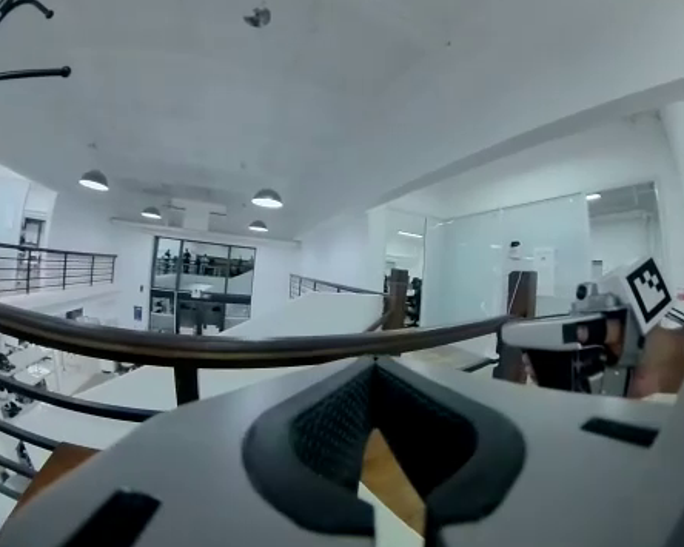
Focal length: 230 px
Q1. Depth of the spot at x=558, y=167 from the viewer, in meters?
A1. 2.150 meters.

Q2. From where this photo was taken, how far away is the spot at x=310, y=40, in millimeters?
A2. 1800 millimeters.

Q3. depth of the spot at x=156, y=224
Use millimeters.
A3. 5433 millimeters.

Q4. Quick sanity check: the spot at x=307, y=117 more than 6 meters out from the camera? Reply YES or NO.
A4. NO.

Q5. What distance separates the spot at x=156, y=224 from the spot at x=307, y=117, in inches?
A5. 202.8 inches.

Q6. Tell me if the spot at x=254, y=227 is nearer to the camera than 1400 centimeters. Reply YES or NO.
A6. YES.

